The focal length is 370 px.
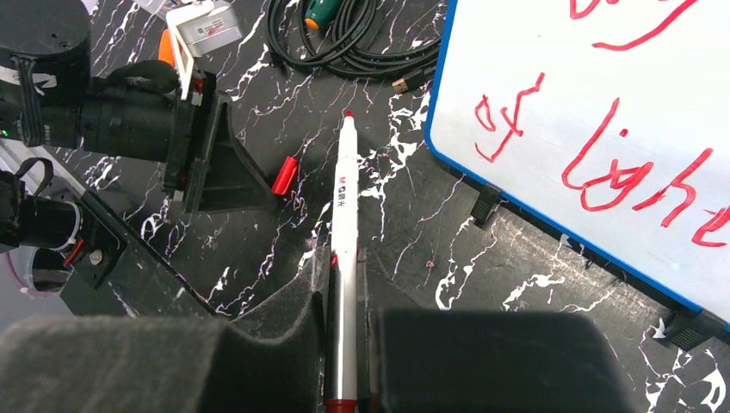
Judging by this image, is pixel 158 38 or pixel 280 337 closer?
pixel 280 337

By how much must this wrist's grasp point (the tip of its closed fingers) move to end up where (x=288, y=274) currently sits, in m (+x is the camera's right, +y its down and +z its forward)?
(-0.067, 0.045, 0.217)

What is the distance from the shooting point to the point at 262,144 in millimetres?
413

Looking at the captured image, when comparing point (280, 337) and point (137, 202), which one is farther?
point (137, 202)

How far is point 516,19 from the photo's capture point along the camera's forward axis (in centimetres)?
21.0

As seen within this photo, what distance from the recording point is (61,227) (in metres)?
0.458

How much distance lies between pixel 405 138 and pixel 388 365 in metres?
0.334

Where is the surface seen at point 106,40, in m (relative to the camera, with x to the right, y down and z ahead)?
(-0.400, -0.263, 0.569)

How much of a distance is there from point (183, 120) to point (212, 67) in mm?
241

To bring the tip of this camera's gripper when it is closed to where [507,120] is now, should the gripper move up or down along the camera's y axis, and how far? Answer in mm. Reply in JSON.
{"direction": "up", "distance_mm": 78}

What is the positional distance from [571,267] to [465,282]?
8.0 centimetres

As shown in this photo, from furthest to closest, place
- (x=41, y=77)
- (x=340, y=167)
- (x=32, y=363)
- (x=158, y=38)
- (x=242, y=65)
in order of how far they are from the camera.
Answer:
(x=158, y=38) → (x=242, y=65) → (x=41, y=77) → (x=340, y=167) → (x=32, y=363)

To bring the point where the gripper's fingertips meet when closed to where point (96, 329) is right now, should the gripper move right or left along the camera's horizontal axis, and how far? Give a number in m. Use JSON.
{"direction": "left", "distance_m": 0.017}

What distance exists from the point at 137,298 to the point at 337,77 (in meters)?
0.343

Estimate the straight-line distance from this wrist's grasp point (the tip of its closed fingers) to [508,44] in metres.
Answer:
0.166

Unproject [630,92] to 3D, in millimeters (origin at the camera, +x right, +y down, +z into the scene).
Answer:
(137, -61, 191)

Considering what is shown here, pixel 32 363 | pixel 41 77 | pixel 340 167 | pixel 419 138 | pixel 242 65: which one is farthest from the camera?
pixel 242 65

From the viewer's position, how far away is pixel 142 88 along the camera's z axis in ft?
0.900

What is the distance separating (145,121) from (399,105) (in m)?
0.217

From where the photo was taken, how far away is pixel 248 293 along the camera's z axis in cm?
37.8

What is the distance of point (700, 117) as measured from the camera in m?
0.176

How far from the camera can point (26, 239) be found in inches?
17.13

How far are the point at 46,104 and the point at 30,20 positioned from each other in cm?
5.4

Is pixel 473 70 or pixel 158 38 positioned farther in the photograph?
pixel 158 38

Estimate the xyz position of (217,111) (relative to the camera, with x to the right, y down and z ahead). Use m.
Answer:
(-0.108, -0.072, 0.271)

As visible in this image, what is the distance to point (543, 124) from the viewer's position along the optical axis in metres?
0.234

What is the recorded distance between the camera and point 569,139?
0.228m
